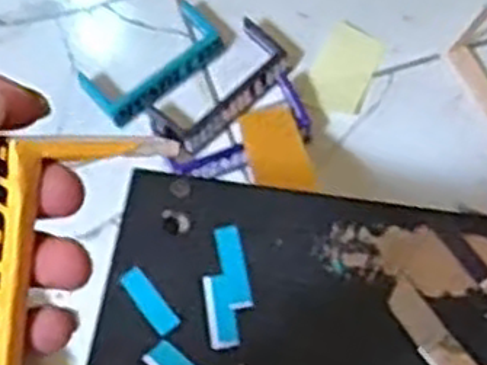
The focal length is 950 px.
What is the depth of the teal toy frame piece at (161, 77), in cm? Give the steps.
Edges: (93, 101), (210, 21)
True size ≈ 10.8 cm
Size in the image = √((210 - 93)² + (101 - 21)²) = 142 px
Distance = focal length · true size / size in the image = 950 · 10.8 / 142 = 72.3 cm
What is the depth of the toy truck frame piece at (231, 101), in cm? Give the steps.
Edges: (166, 138), (273, 37)
True size ≈ 11.0 cm
Size in the image = √((273 - 166)² + (138 - 37)²) = 147 px
Distance = focal length · true size / size in the image = 950 · 11.0 / 147 = 71.1 cm
